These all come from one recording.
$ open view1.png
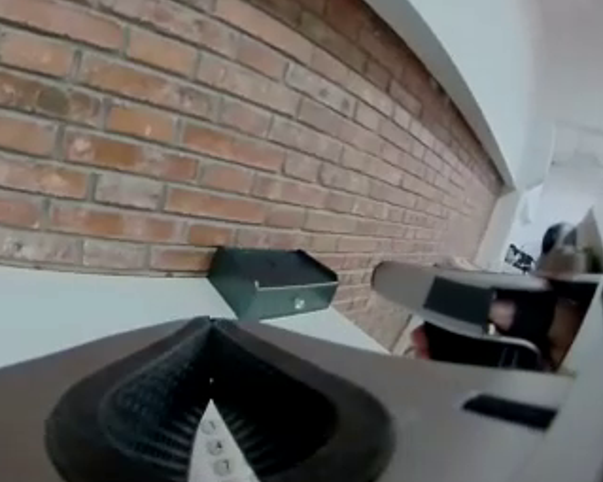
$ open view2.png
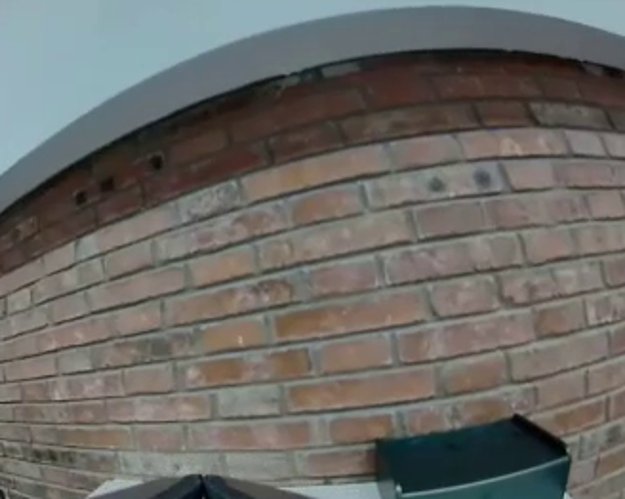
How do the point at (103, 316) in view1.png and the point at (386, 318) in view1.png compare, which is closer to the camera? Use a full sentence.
Between the point at (103, 316) in view1.png and the point at (386, 318) in view1.png, the lens is nearest to the point at (103, 316) in view1.png.
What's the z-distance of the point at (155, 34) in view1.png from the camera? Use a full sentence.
The distance between the lens and the point at (155, 34) in view1.png is 31.4 centimeters.
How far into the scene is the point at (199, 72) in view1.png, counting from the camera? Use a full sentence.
Along the camera's viewing axis, the point at (199, 72) in view1.png is 38.9 centimeters out.
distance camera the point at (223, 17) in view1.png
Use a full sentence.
As far as I can tell, the point at (223, 17) in view1.png is 37.4 centimeters from the camera.
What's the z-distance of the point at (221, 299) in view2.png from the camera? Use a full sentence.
The point at (221, 299) in view2.png lies at roughly 45.6 centimeters from the camera.
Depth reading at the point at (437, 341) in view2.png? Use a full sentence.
The point at (437, 341) in view2.png lies at roughly 44.6 centimeters from the camera.
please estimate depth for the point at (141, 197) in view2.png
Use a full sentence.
Measured from the camera, the point at (141, 197) in view2.png is 50.0 centimeters away.
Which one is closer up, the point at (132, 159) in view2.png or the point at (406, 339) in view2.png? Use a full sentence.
Between the point at (132, 159) in view2.png and the point at (406, 339) in view2.png, the one more in the foreground is the point at (406, 339) in view2.png.
